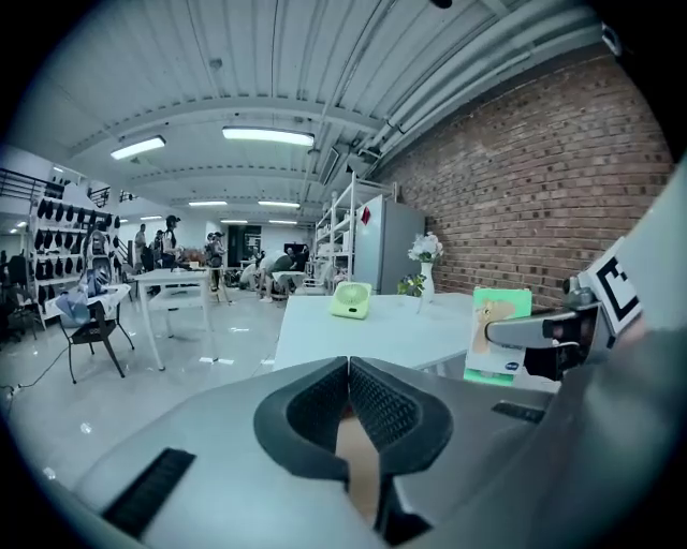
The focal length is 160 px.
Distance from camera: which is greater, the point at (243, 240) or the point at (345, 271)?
the point at (243, 240)

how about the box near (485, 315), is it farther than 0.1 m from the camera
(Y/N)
Y

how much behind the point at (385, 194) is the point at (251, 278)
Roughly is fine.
1.8 m

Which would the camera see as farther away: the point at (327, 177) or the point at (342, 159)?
the point at (327, 177)

